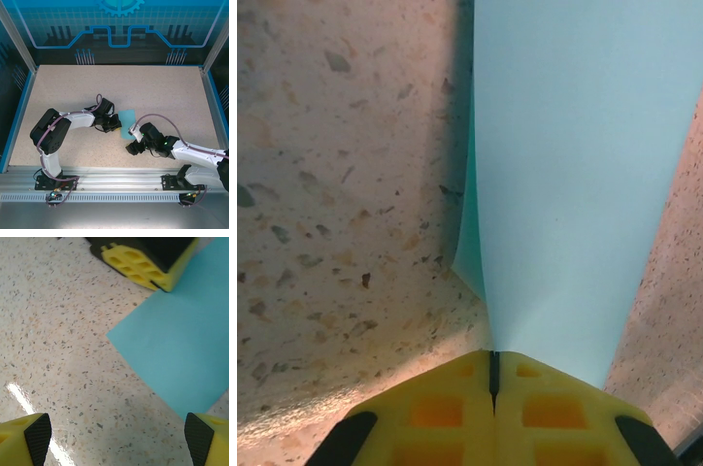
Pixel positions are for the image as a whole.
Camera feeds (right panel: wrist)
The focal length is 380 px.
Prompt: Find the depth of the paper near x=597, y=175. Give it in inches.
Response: Close to 4.5 inches.

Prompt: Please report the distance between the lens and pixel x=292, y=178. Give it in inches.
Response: Depth: 2.6 inches.

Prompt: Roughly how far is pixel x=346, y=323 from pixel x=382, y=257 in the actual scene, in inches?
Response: Around 0.6 inches.

